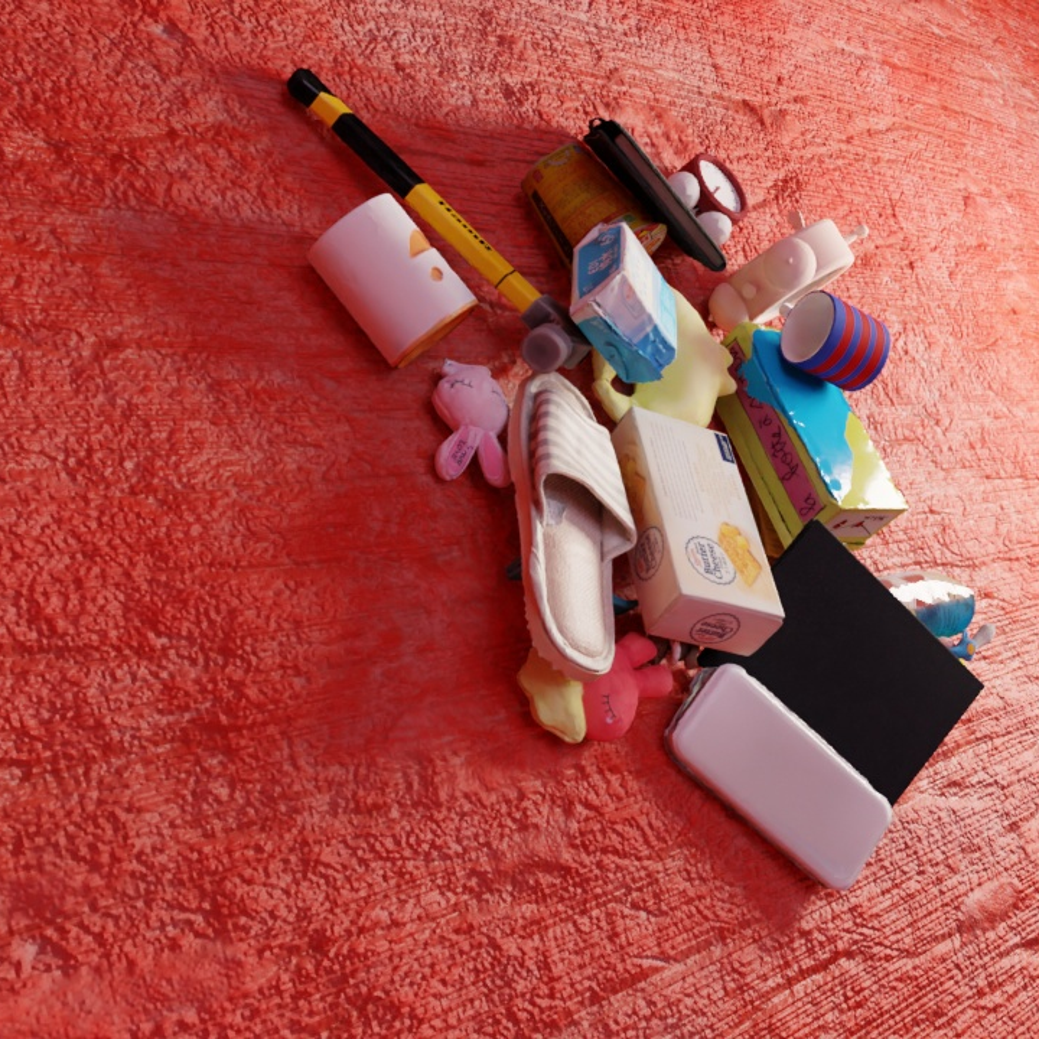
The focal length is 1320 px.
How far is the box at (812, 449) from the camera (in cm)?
127.5
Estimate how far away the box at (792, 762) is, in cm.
108.4
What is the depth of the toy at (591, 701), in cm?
100.1
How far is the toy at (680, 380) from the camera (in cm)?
120.4
